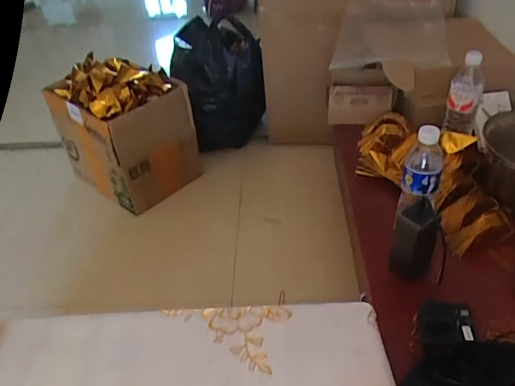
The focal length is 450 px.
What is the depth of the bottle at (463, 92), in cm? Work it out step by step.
Opposite edges: (475, 49), (457, 131)
Physical span ≈ 18.3 cm
Span in the image = √((475 − 457)² + (131 − 49)²) = 84 px
Depth = focal length × physical span ÷ span in the image = 450 × 18.3 ÷ 84 = 98.0 cm
